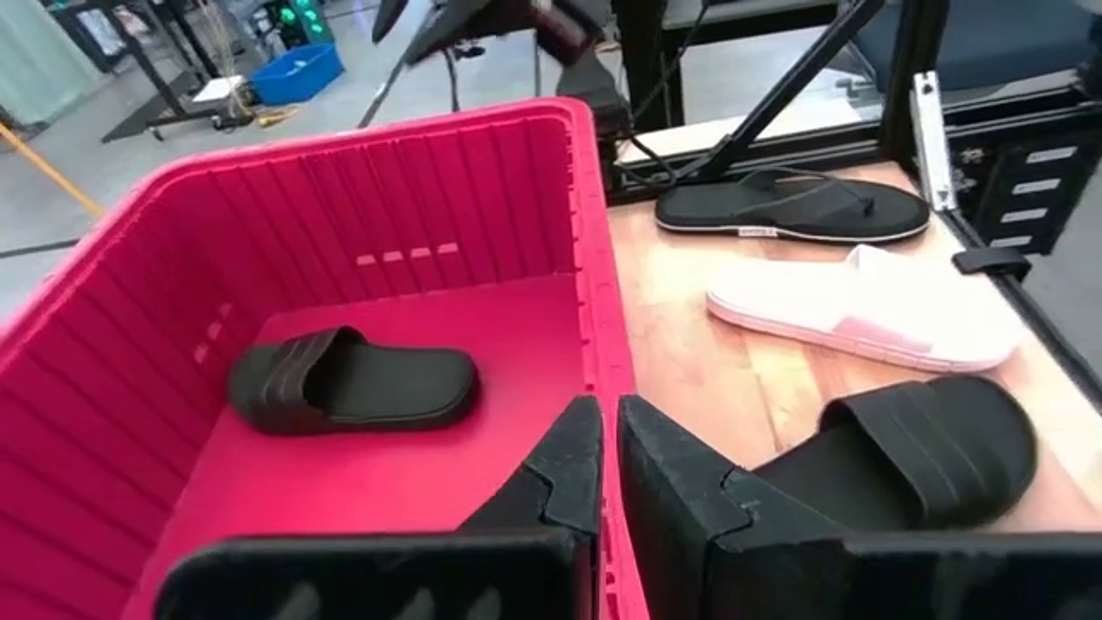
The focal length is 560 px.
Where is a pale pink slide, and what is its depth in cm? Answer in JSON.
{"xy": [897, 310], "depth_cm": 46.1}
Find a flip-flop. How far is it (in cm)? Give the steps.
Location: (322, 381)
Edges: (229, 385), (476, 374)
Span in the image = √((476 - 229)² + (385 - 374)²) = 247 px
Actual span ≈ 24.9 cm
Distance = focal length × actual span / span in the image = 560 × 24.9 / 247 = 56.5 cm
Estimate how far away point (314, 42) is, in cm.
426.5
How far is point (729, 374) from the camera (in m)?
0.51
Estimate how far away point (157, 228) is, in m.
0.52
